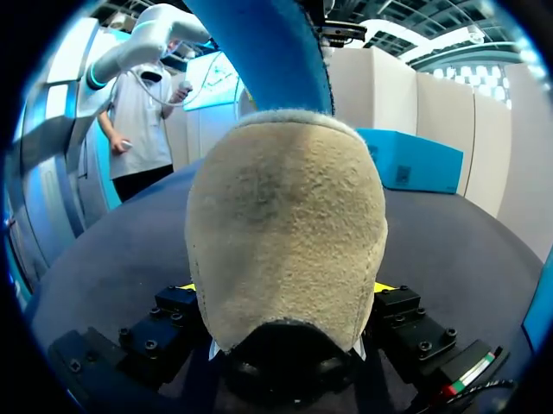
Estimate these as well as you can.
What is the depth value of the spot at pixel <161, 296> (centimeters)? 6.5 cm
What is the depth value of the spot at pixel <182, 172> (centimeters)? 53.0 cm
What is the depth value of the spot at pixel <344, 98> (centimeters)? 146.8 cm
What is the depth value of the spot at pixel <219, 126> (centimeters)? 166.6 cm
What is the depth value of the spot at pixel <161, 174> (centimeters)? 76.0 cm
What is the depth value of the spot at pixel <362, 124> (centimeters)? 151.8 cm
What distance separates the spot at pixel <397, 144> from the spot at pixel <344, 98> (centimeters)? 150.9 cm
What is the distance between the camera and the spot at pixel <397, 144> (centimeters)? 33.9 cm
